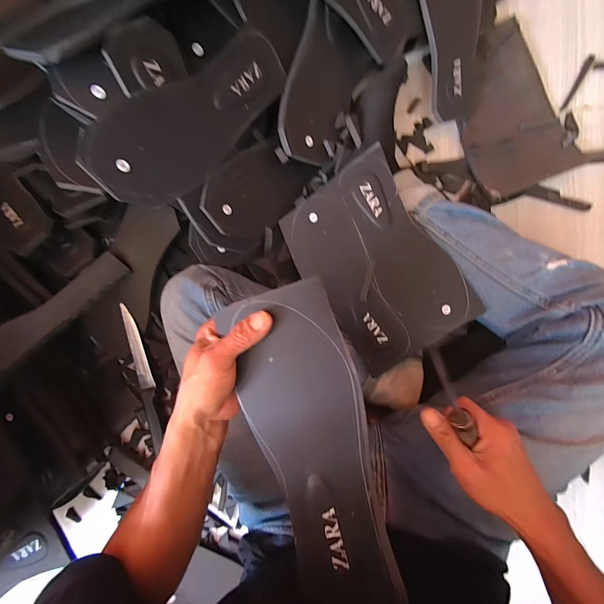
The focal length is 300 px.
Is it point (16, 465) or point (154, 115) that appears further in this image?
point (16, 465)

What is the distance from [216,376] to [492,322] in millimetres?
356

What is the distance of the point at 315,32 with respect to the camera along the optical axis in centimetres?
38.3

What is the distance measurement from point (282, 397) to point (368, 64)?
0.48 m

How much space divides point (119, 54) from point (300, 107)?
203mm

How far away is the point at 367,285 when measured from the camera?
42.1 cm

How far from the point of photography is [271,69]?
0.37 metres

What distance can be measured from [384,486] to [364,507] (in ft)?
0.40

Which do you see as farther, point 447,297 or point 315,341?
point 447,297

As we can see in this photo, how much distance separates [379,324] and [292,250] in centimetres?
16.3

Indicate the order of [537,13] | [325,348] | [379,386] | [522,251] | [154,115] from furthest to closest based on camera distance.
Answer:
[537,13] → [379,386] → [522,251] → [154,115] → [325,348]

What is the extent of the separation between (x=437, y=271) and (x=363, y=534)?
0.30 meters

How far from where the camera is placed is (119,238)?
44.0cm

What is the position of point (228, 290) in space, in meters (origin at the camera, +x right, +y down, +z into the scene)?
(-0.095, -0.015, 0.392)

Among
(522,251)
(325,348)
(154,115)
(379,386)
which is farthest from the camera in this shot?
(379,386)

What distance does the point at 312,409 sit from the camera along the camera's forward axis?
0.26m

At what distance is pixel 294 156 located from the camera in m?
0.41

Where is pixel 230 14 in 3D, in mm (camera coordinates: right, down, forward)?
(-83, -335, 352)

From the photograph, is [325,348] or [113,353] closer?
[325,348]

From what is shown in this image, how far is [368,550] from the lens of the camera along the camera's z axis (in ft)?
0.78

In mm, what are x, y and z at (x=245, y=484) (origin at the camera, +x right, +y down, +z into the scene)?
(-71, 228, 378)

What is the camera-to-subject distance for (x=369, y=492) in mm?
240

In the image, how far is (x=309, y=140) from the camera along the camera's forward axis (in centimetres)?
41.1
